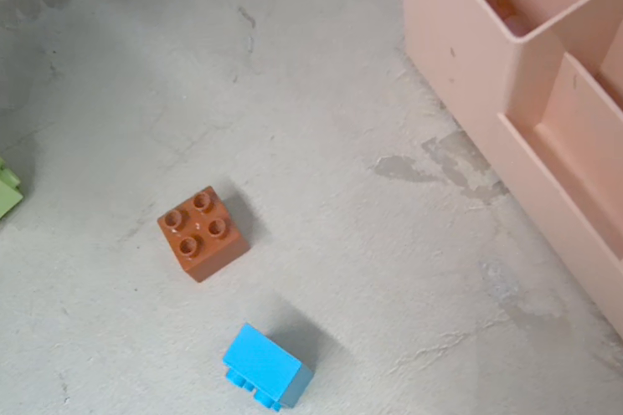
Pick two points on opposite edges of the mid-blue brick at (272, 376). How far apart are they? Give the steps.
True size: about 3.7 cm
Edges: (230, 346), (300, 396)
Size in pixels = sqrt((300 - 230)^2 + (396 - 346)^2) = 86 px
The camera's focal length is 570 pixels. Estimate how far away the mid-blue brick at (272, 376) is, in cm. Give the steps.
Depth = focal length * true size / size in pixels = 570 * 3.7 / 86 = 24.5 cm
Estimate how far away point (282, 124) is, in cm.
31.7
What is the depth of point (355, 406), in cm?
27.0
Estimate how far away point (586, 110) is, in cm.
24.5
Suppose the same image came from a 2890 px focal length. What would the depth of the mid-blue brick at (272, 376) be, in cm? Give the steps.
Depth = focal length * true size / size in pixels = 2890 * 3.7 / 86 = 124.3 cm
